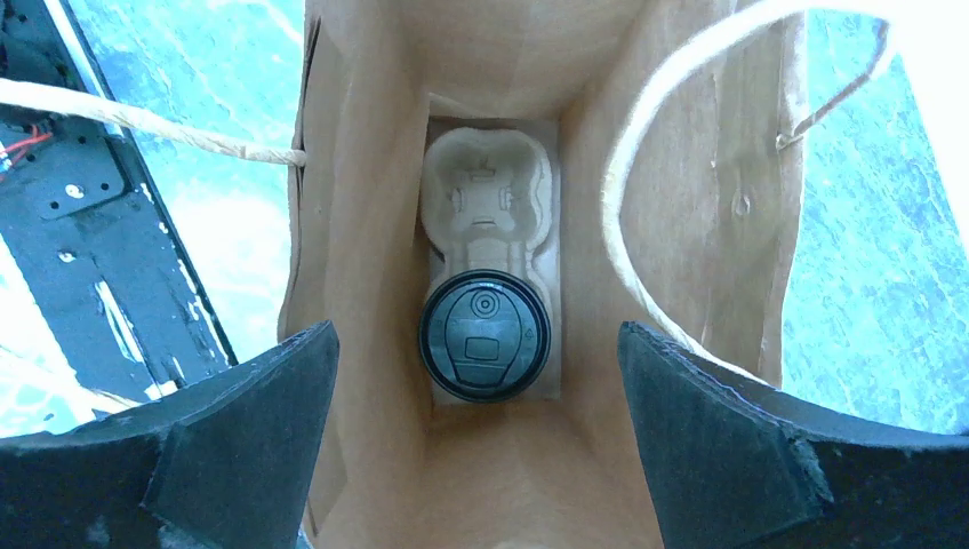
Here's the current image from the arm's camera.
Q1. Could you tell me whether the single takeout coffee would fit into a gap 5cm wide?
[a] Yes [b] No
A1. [b]

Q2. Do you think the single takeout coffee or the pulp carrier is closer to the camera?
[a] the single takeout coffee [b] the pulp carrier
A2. [a]

